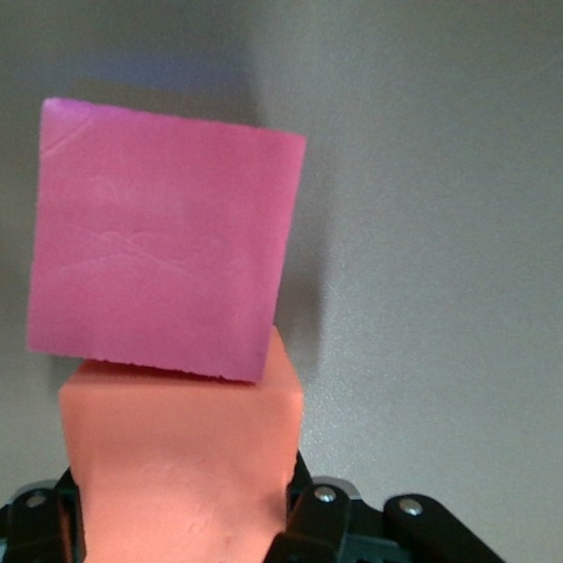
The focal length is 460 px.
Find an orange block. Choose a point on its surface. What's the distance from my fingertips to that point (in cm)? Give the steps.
Where the fingertips would meet: pixel (192, 449), depth ~ 16.4 cm
Orange block: pixel (181, 458), depth ~ 11.0 cm
Forward = object depth - fingertip depth = 11.0 - 16.4 = -5.4 cm
Right of the fingertips ~ 0.1 cm
Down from the fingertips ~ -1.7 cm
Distance = sqrt(forward**2 + right**2 + down**2) = sqrt((-5.4)**2 + 0.1**2 + (-1.7)**2) = 5.7 cm
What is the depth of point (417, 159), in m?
0.16
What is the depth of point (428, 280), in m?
0.17
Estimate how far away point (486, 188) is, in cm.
16.0
